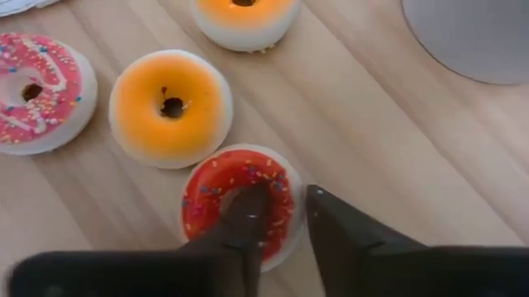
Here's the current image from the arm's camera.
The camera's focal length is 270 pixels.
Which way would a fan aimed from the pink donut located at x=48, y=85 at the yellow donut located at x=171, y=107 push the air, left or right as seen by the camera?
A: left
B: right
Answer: B
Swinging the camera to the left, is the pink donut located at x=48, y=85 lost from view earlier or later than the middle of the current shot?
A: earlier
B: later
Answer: B
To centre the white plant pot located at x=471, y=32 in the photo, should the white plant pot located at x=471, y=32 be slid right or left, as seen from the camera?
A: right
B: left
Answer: B
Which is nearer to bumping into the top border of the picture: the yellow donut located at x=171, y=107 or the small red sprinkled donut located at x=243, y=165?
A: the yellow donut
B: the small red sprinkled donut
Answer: A
